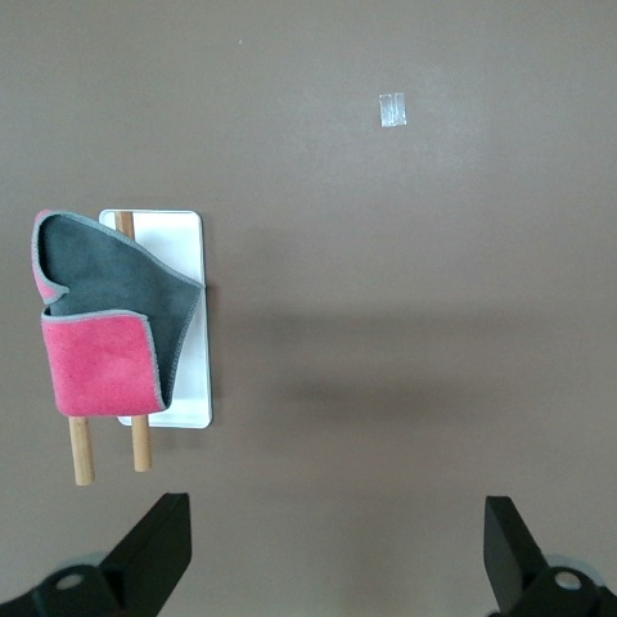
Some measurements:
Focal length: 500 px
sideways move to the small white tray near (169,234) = left 20.3 centimeters
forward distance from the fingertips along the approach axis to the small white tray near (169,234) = 36.8 centimeters
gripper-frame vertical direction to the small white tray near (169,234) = up
